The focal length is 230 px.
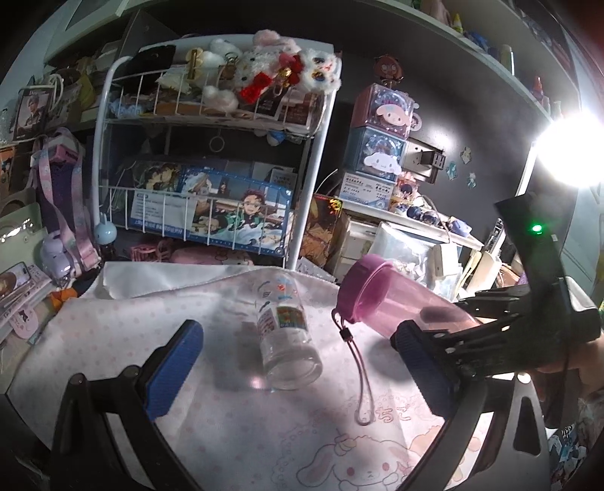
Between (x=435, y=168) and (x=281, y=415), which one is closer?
(x=281, y=415)

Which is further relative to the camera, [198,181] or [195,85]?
[198,181]

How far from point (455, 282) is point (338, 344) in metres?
0.290

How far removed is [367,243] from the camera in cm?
40.2

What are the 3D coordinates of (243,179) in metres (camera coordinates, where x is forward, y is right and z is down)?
(0.338, -0.088, -0.116)

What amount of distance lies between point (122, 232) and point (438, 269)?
1.830 ft

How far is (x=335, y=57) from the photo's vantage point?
0.201 m

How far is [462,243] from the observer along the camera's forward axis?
396 mm

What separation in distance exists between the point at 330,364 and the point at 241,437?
14.0 cm

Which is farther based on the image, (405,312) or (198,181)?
(198,181)

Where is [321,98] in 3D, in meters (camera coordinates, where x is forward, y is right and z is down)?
(0.235, 0.026, -0.189)

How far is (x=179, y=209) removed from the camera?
1.003ft

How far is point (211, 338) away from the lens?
0.254m

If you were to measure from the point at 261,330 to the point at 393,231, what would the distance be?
26.7 centimetres

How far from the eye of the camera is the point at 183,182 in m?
0.316

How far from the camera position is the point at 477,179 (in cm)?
50.6

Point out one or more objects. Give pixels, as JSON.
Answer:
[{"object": "white wire rack", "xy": [302, 196]}]

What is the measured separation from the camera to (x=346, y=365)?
10.30 inches
